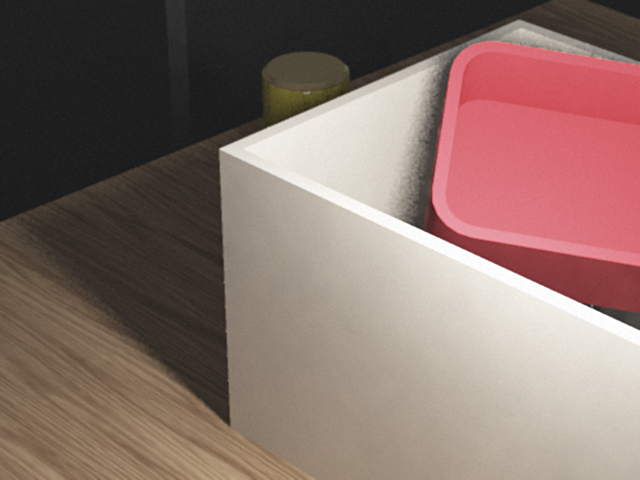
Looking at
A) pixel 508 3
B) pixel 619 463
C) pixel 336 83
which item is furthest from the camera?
pixel 508 3

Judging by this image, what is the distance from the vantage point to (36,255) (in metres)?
1.571

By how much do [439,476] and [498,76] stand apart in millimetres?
266

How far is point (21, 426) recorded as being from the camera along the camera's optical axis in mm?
1357

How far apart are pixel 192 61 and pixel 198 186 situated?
155.9cm

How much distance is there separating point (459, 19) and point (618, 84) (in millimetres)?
2942

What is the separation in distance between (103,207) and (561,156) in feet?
1.674

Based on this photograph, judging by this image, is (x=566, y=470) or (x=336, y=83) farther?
(x=336, y=83)

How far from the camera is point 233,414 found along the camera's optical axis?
1.344 metres

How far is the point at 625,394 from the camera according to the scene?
1.055 metres

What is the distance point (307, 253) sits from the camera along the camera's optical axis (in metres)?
1.217

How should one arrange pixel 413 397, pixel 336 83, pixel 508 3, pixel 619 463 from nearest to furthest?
pixel 619 463, pixel 413 397, pixel 336 83, pixel 508 3

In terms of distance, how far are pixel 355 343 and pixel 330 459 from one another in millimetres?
105

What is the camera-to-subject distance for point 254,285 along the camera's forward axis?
50.02 inches

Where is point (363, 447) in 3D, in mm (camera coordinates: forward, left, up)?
(1247, -28, -135)

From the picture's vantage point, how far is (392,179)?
1.368m

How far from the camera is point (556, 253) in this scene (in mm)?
1169

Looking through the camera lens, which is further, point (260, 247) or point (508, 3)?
point (508, 3)

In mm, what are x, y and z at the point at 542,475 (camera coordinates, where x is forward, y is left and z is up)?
(1129, -131, -139)

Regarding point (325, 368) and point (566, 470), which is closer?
point (566, 470)

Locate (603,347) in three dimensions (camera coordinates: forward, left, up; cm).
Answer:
(105.4, -15.6, -5.9)

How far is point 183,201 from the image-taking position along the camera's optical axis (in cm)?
165.0

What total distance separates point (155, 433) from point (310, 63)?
417 mm
